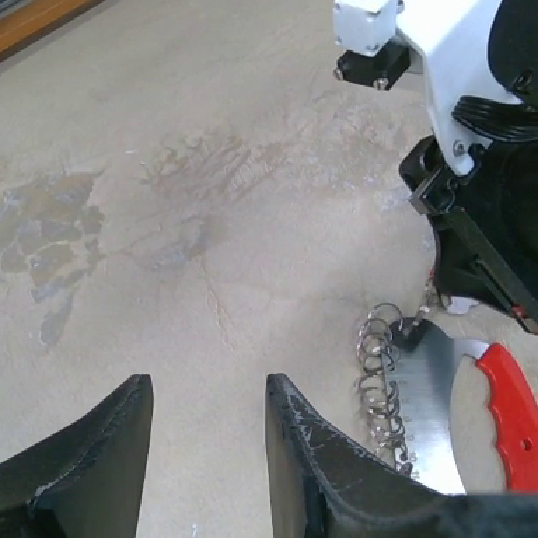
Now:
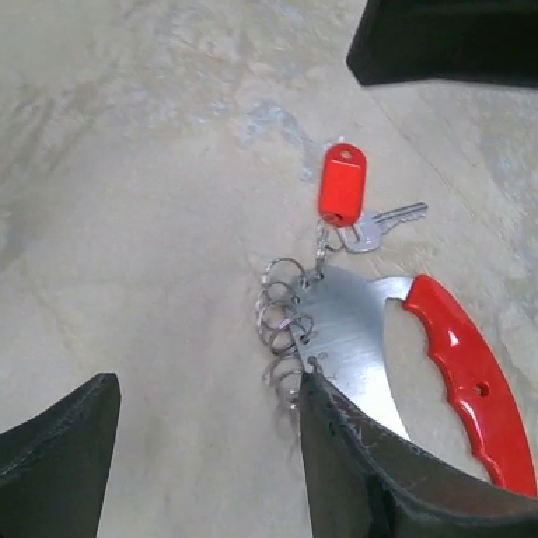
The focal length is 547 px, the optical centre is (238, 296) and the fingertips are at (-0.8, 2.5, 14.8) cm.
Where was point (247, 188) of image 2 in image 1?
[376, 245]
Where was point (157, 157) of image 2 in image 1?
[314, 207]
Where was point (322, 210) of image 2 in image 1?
[430, 275]
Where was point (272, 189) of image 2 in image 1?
[395, 251]
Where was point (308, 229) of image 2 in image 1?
[416, 287]
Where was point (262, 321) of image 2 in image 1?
[361, 345]
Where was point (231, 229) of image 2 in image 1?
[357, 272]
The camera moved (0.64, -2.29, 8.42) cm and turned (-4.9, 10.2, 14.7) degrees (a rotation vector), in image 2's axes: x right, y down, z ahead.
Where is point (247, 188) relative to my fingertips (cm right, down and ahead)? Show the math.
Same point in image 1: (376, 245)
Lens distortion: small
With the camera's turn undone = (376, 245) rotated by (4.9, -10.2, -14.7) degrees = (255, 179)
Parallax in y = 179 - 188 = -9 px, too small to triangulate
Estimated depth ≈ 26.8 cm
Right of the camera = (x - centre x) × depth / focal length = (247 - 238) × 26.8 / 547 = 0.4 cm
Down from the camera = (y - centre y) × depth / focal length = (188 - 296) × 26.8 / 547 = -5.3 cm
From the fingertips = (right, down, depth) - fingertips = (0.4, -5.3, 26.8) - (-0.8, 2.5, 14.8) = (1.2, -7.8, 12.0) cm
Would the fingertips close on that exact spot? no
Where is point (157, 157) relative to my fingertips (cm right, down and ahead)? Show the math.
Same point in image 1: (314, 207)
Lens distortion: small
With the camera's turn undone = (314, 207) rotated by (4.9, -10.2, -14.7) degrees = (186, 155)
Parallax in x = 186 - 157 = 29 px
Pixels from centre = 186 - 238 = -52 px
Depth = (focal length × move right - pixels from centre × move ahead) / parallax = (547 × 0.64 - (-52) × 8.42) / 29 = (350.08 - (-437.84)) / 29 = 787.92 / 29 = 27.2 cm
Right of the camera = (x - centre x) × depth / focal length = (157 - 238) × 27.2 / 547 = -4.0 cm
Down from the camera = (y - centre y) × depth / focal length = (157 - 296) × 27.2 / 547 = -6.9 cm
From the fingertips = (right, down, depth) - fingertips = (-4.0, -6.9, 27.2) - (-0.8, 2.5, 14.8) = (-3.2, -9.4, 12.4) cm
Would the fingertips close on that exact spot? no
